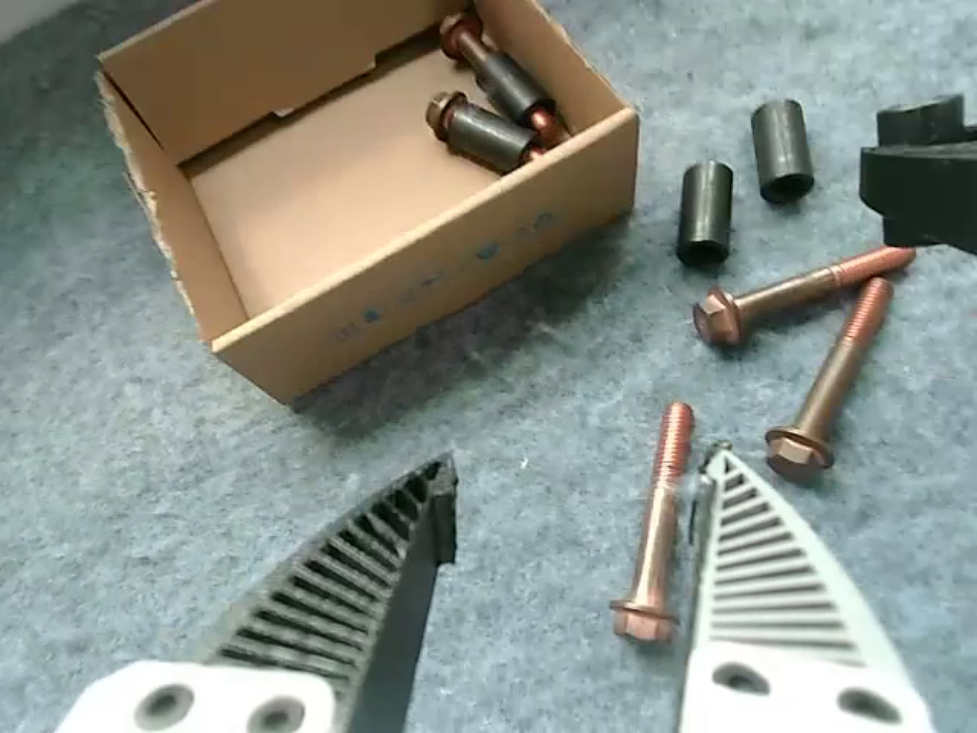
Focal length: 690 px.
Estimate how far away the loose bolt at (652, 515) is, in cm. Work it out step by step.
True span ≈ 7.0 cm
Endpoints: (640, 640), (663, 415)
Apparent span = √((663 − 640)² + (640 − 415)²) = 226 px
Distance from the camera = focal length × true span ÷ apparent span = 690 × 7.0 ÷ 226 = 21.4 cm
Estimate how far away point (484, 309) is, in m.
0.258
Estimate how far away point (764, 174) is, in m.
0.246
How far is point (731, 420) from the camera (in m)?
0.226
